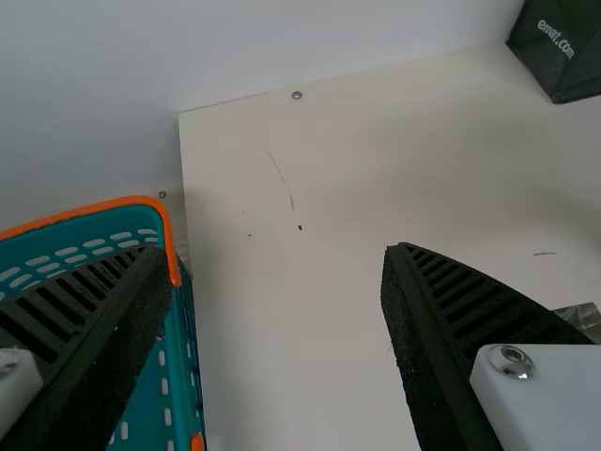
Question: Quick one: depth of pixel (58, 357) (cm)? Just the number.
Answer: 7.2

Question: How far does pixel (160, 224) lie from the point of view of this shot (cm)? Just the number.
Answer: 36.4

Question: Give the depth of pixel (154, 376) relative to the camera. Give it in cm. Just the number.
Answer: 35.5

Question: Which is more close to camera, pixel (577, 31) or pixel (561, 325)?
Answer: pixel (561, 325)

